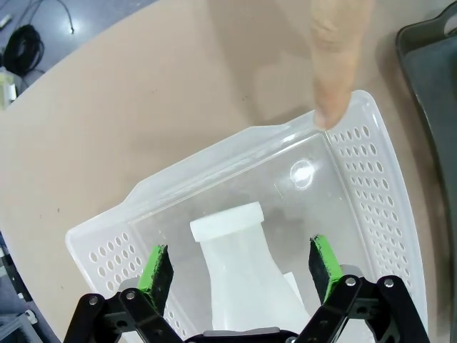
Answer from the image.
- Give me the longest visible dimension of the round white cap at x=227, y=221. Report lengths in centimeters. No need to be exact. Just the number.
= 5
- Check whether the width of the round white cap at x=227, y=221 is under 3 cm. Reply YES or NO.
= YES
